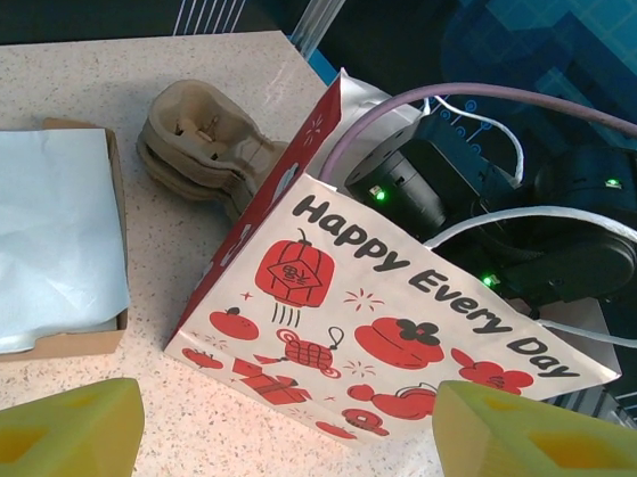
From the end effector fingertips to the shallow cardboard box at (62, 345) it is 11.8 inches.
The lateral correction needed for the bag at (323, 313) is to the right.
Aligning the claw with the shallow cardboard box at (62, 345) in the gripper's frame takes 6.8 inches to the left and 6.0 inches down.
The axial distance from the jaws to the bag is 6.5 inches.
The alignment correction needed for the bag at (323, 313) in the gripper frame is 0.9 inches to the right and 3.9 inches down.
